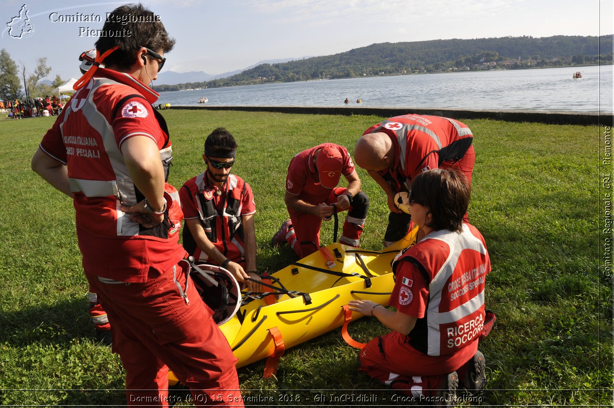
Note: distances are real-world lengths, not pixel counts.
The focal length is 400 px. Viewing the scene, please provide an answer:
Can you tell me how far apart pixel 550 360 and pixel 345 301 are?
1.52 metres

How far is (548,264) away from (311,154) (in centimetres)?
266

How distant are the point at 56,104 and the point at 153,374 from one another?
4369cm

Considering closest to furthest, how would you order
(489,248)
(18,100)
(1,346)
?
1. (1,346)
2. (489,248)
3. (18,100)

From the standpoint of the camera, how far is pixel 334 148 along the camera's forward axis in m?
4.36

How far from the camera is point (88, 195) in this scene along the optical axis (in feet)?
6.07

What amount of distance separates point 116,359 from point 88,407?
49 centimetres

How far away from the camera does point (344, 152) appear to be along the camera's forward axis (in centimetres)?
463

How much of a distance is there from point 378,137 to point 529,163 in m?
5.54

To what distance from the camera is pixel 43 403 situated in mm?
2867

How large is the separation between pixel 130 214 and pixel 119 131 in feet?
1.28

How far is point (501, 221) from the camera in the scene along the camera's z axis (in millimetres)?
5152

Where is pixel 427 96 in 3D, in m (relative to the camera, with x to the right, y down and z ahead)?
(9.90, -8.85, 33.16)

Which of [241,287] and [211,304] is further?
[241,287]

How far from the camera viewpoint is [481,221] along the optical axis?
5.28m

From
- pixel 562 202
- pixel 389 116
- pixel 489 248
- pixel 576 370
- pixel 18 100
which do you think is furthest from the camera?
pixel 18 100

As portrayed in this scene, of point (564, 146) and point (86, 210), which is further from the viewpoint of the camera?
point (564, 146)

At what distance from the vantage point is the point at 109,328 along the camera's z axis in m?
3.49

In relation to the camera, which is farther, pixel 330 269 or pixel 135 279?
pixel 330 269

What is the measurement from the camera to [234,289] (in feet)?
11.4

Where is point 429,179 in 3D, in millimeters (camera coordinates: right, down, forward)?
(696, -137, 2287)

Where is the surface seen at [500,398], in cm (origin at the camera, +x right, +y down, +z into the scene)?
(125, 125, 260)

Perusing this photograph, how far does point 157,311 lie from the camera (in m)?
1.95
